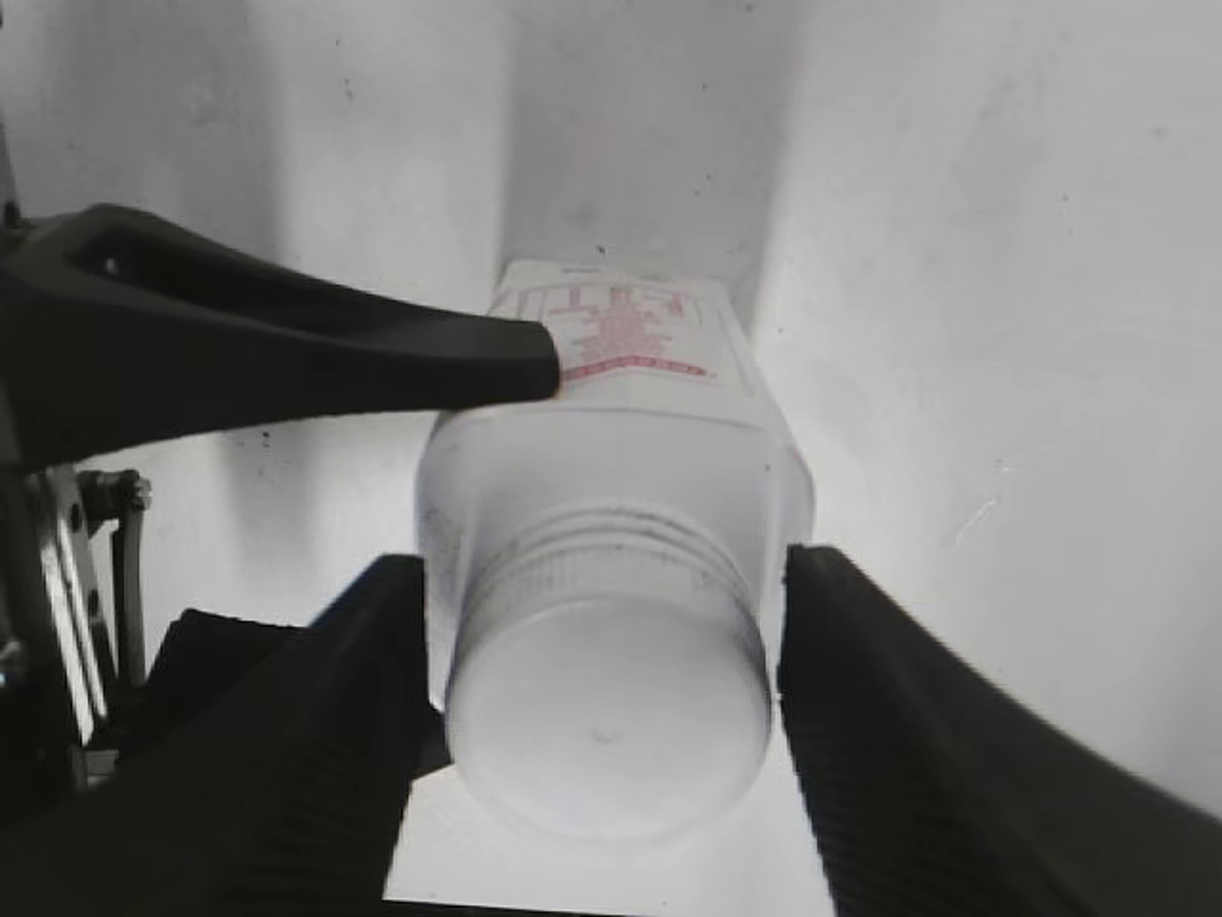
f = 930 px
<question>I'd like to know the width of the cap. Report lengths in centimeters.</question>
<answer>3.7 centimetres</answer>
